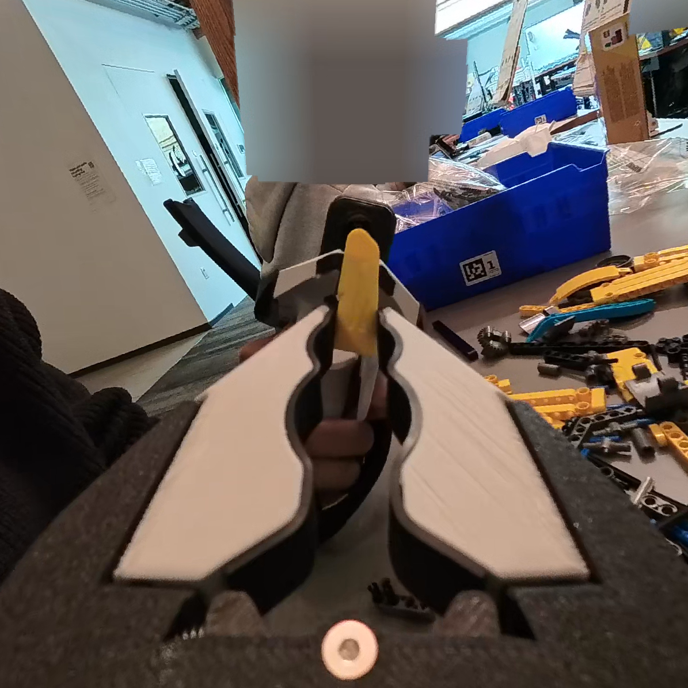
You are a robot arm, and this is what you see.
How much greater is the camera distance to the spot at pixel x=543, y=155 than to the blue bin at x=514, y=236? Round it.
=> 14 cm
How much greater is the camera distance to the spot at pixel x=341, y=288 than to the spot at pixel x=110, y=593? Round it.
=> 8 cm
How much greater is the camera distance to the spot at pixel x=16, y=221 than to the spot at pixel x=273, y=622? Round it.
=> 391 cm
How far off is the blue bin at x=514, y=236 from the spot at pixel x=543, y=155? Round it.
=> 22 cm
